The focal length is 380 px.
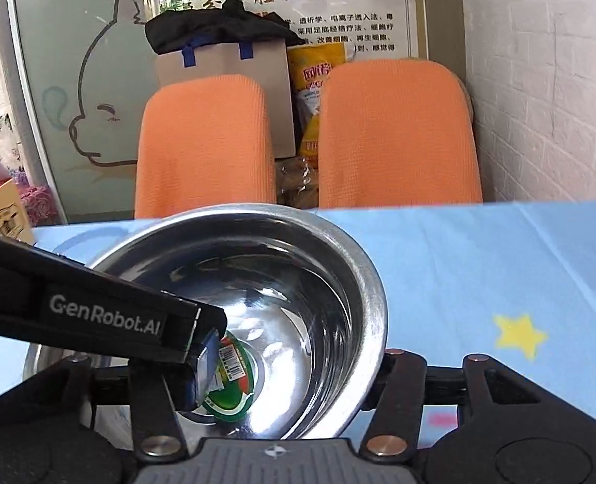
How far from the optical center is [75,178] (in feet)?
5.154

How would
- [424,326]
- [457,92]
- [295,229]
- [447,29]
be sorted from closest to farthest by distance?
[295,229] → [424,326] → [457,92] → [447,29]

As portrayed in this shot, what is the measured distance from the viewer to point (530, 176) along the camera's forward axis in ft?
2.557

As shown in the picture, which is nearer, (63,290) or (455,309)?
(63,290)

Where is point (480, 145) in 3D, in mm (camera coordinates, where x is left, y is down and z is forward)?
(-588, -304, 1112)

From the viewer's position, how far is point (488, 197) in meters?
1.079

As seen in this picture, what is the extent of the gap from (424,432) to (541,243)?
10.69 inches

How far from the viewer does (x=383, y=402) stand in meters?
0.074

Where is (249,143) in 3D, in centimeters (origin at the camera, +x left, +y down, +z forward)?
(10.6, -21.9, 83.7)

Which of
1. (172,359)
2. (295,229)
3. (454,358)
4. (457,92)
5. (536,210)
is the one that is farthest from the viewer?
(457,92)

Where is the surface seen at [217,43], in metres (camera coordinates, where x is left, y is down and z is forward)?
(0.236, -0.596, 1.033)

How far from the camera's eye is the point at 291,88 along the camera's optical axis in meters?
1.161

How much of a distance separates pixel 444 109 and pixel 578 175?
0.356 m

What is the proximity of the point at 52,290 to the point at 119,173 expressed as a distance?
5.512 ft

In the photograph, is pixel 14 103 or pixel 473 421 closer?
pixel 473 421

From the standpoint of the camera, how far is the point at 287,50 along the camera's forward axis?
1137 millimetres

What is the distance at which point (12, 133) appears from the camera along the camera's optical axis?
147.9 cm

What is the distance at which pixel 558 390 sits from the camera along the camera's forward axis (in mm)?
207

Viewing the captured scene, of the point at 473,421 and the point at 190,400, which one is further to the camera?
the point at 190,400

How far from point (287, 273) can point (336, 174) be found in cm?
72.5

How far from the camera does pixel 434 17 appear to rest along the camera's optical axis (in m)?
1.076

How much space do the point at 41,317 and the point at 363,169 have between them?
84.5cm

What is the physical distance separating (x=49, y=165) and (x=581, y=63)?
1996 millimetres
